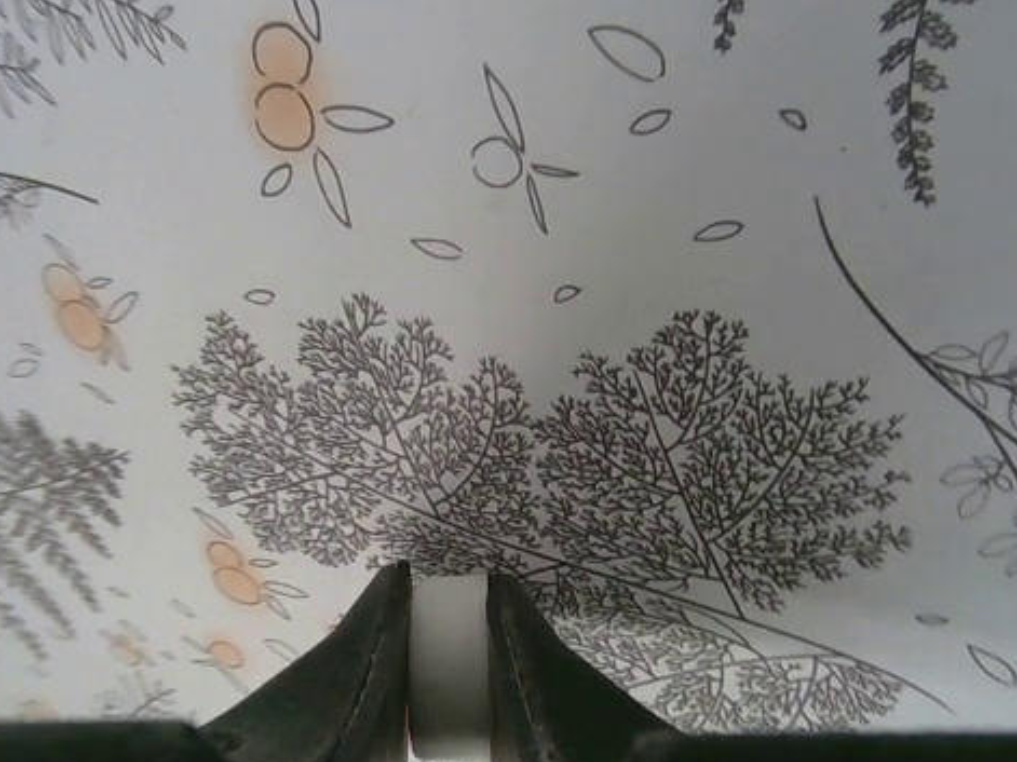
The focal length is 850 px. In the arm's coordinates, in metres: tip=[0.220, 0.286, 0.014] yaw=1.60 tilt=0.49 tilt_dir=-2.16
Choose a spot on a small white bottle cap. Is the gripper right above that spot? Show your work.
Small white bottle cap: pixel (450, 676)
Where the gripper would land: (457, 575)
Error right in the image ~ 0.009 m
Error up in the image ~ 0.001 m
Image right, in the arm's axes = (cos(yaw), sin(yaw)) = (cos(1.60), sin(1.60)) = (-0.029, 1.000)
Image up, in the arm's axes = (-sin(yaw), cos(yaw)) = (-1.000, -0.029)
Move = error right * image right + error up * image up = 0.009 * (-0.029, 1.000) + 0.001 * (-1.000, -0.029) = (-0.001, 0.009) m
Goal = tip + move = (0.220, 0.286) + (-0.001, 0.009) = (0.219, 0.295) m
Distance to move = sqrt((-0.001)**2 + 0.009**2) = 0.009 m
Lined up (within 0.02 m)? 0.009 < 0.02, so yes
